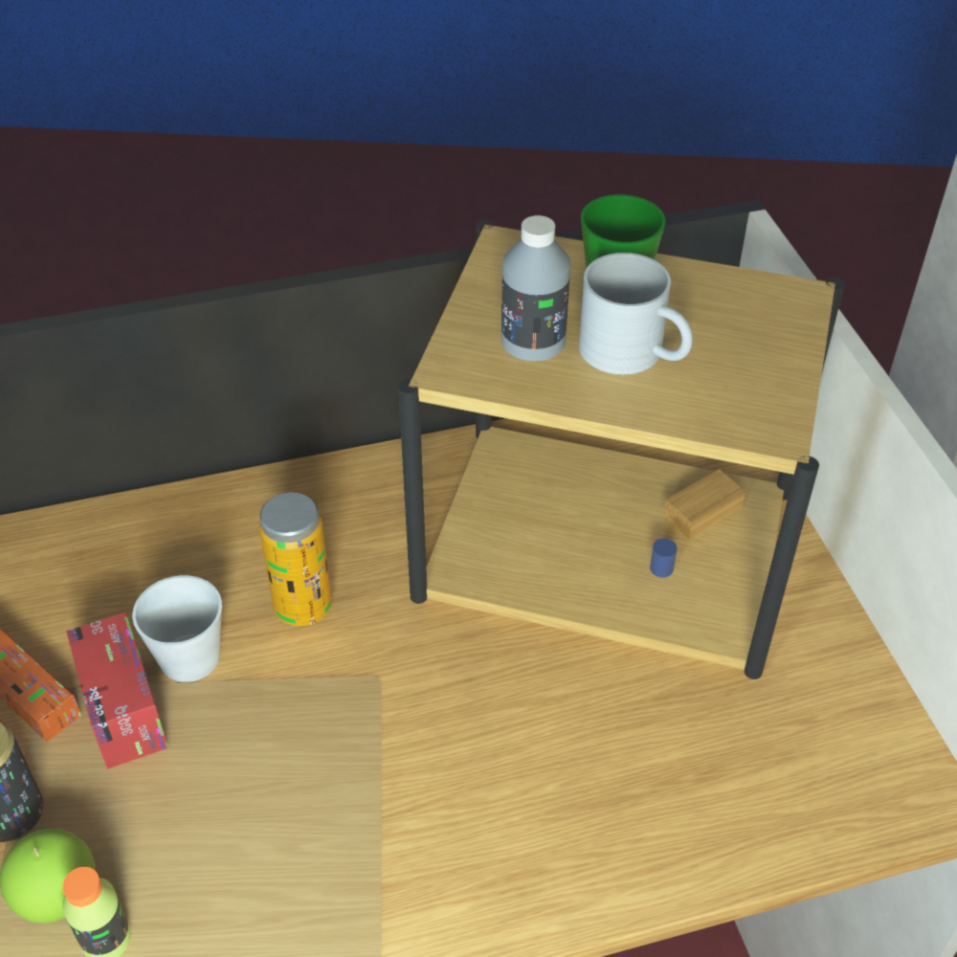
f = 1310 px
### Is the cup @ (181, 621) in front of the mug @ (628, 326), as seen from the camera?
no

### Let me know the depth of the bottle @ (95, 914). Answer in centimeters.
111

### camera to the point at (452, 114) distance pls
Answer in centimeters.
360

